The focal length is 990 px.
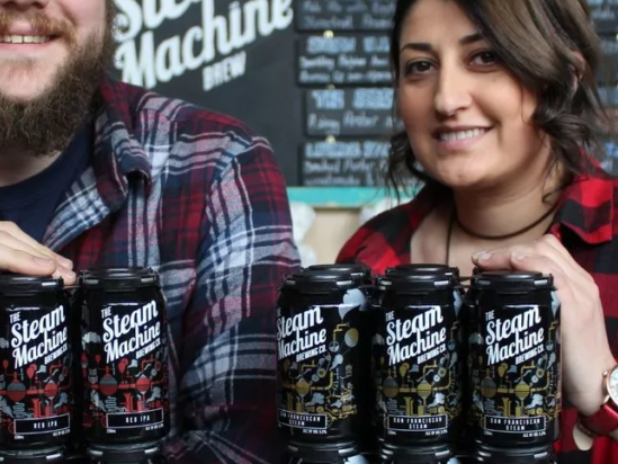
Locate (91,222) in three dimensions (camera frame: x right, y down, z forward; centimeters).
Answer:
(-29, -1, 129)

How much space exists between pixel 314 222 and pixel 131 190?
5.40ft

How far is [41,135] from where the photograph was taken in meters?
1.28

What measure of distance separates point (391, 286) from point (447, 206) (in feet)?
2.61

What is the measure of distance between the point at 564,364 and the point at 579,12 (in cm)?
67

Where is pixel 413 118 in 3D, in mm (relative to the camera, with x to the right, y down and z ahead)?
(149, -162, 1436)

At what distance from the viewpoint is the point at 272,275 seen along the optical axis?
126cm

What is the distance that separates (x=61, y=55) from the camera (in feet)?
4.21

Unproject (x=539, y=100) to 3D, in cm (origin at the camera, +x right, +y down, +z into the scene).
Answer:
(32, -18, 139)

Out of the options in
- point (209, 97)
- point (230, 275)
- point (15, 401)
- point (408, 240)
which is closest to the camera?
point (15, 401)

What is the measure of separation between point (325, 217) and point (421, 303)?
2.16 m

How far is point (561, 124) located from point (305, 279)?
2.25 feet

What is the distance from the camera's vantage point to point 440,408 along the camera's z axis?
81 centimetres

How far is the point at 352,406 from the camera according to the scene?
0.83 metres

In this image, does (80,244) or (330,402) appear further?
(80,244)

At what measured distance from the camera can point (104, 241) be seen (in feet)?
4.29

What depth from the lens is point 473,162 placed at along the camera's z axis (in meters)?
1.39

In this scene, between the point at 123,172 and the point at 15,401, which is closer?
the point at 15,401

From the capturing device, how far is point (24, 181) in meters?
1.35

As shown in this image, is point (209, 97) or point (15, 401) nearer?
point (15, 401)

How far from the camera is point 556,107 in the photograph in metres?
1.39

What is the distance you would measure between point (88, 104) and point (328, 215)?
5.45 ft

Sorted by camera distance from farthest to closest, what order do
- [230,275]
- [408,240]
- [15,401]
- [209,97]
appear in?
[209,97] > [408,240] > [230,275] > [15,401]
